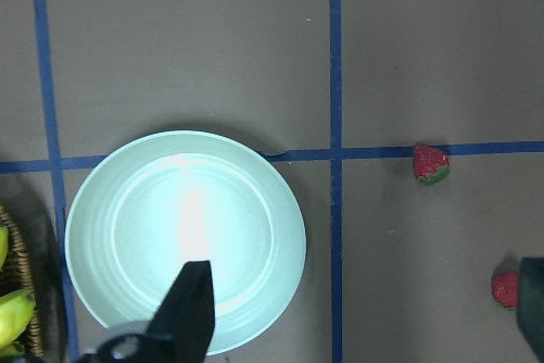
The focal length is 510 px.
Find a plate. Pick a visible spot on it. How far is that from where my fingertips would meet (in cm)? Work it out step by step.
Where the fingertips would meet: at (364, 272), depth ≈ 15.9 cm
Plate: at (178, 197), depth ≈ 43.6 cm
Forward = object depth − fingertip depth = 43.6 − 15.9 = 27.7 cm
Right of the fingertips ≈ -14.0 cm
Down from the fingertips ≈ 0.3 cm
Total distance = √(forward² + right² + down²) = √(27.7² + (-14.0)² + 0.3²) = 31.0 cm
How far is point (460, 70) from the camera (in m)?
0.441
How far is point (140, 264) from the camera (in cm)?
44.2
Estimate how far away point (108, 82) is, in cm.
42.1
